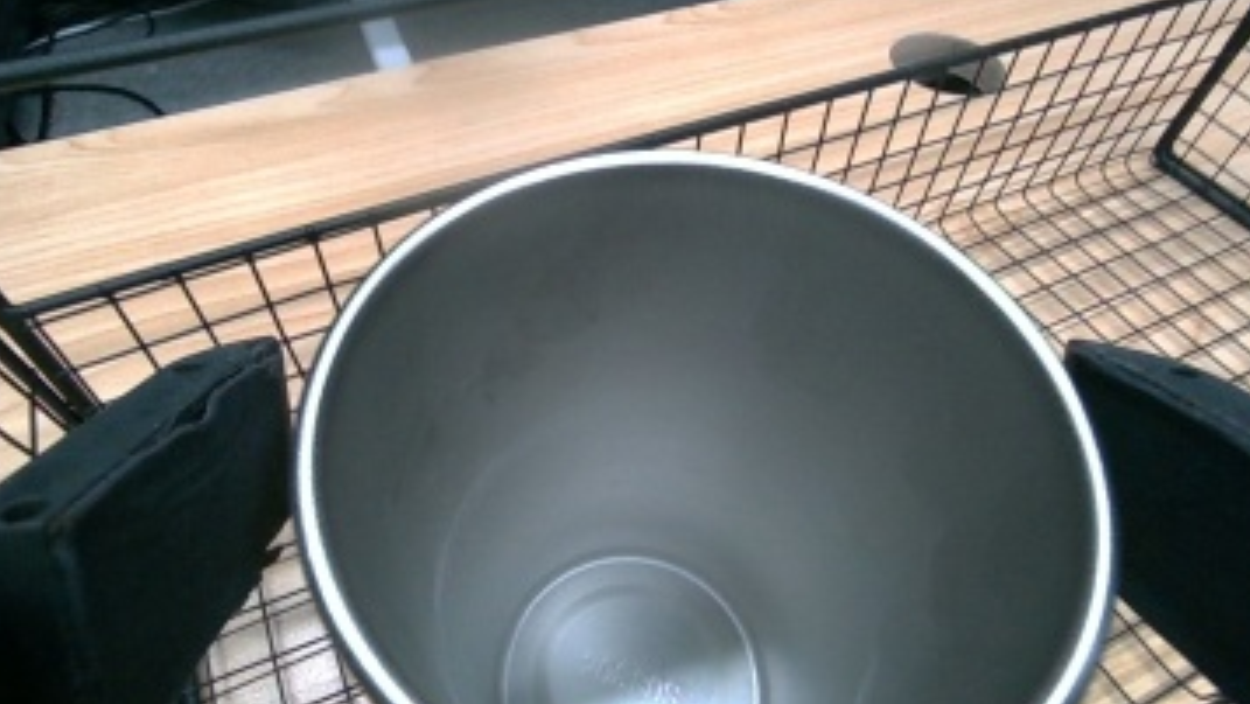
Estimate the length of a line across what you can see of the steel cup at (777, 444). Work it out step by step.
Physical size ~ 7.5 cm
Opposite edges: (299, 444), (1097, 444)
Size in the image = 1097 - 299 = 798 px
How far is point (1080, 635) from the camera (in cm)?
6.6
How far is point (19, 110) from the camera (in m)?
1.304
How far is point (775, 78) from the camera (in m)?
0.322
